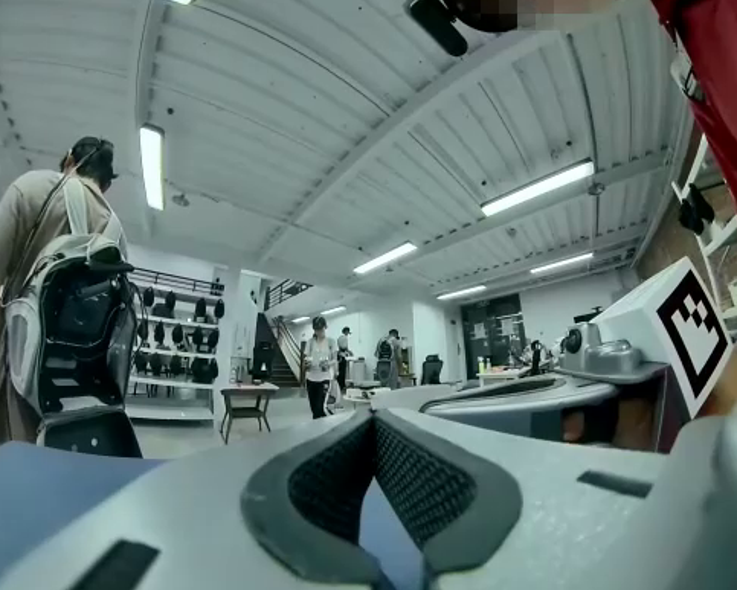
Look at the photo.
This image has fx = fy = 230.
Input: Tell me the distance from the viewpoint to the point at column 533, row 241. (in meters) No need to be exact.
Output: 3.79 meters
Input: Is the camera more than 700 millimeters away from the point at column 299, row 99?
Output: Yes
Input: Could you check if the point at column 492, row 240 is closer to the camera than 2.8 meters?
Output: No
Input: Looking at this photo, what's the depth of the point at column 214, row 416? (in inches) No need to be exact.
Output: 108 inches
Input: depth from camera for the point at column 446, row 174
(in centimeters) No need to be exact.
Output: 244 centimeters
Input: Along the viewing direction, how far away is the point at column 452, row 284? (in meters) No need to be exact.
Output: 5.58 meters
